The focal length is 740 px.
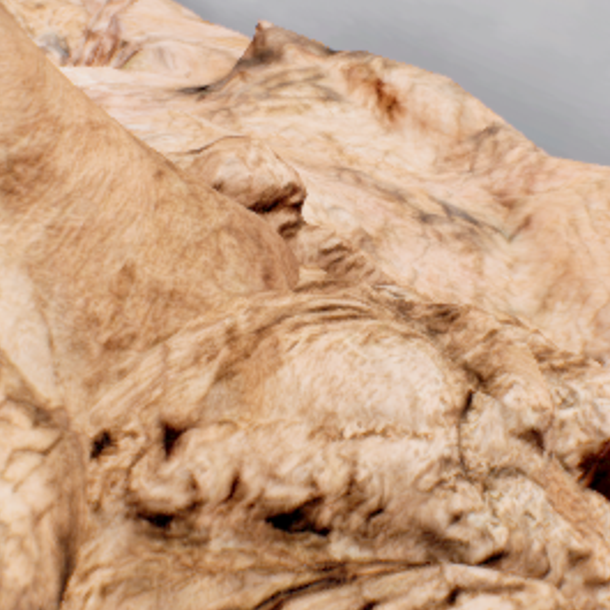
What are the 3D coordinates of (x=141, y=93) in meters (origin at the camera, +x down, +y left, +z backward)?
(-10.81, 8.23, -36.38)

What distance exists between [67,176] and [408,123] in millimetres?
22965

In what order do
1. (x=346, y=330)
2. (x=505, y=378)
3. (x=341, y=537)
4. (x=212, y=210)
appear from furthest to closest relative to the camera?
(x=212, y=210), (x=505, y=378), (x=346, y=330), (x=341, y=537)

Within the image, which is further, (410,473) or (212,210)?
(212,210)

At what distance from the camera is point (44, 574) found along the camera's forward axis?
9.54 m

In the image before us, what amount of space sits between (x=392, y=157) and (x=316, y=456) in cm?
2208

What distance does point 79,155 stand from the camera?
11139 mm

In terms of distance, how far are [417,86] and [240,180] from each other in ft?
61.3

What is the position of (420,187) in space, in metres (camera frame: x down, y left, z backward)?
(-4.52, -4.36, -27.22)

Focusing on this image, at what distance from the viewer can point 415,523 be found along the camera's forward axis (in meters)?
9.72

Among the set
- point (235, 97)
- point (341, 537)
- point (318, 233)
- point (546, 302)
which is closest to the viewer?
point (341, 537)

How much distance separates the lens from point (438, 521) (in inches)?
382

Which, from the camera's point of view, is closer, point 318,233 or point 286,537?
point 286,537

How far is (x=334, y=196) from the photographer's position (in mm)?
21742

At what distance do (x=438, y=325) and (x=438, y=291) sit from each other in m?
8.12

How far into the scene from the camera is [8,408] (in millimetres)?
10052

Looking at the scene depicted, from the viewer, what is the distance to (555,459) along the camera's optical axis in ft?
42.7

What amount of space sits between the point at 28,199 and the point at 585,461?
1047 centimetres

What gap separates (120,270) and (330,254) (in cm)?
723

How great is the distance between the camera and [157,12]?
48165 mm

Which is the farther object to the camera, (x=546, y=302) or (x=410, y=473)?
(x=546, y=302)

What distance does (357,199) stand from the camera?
910 inches

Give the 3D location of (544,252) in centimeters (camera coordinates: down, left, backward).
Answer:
(-185, -795, -2404)
